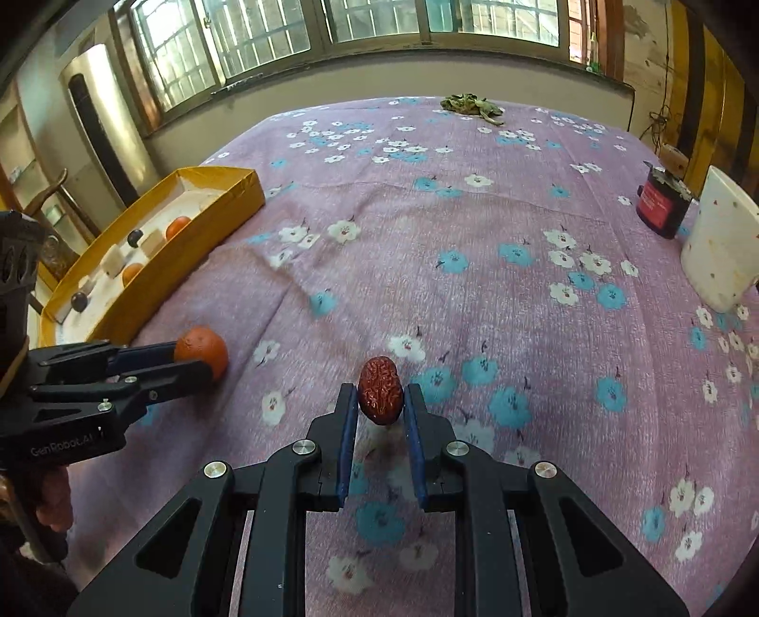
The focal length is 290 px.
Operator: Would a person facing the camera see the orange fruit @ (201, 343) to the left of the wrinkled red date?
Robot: no
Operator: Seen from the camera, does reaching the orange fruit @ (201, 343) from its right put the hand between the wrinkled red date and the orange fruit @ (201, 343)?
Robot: yes
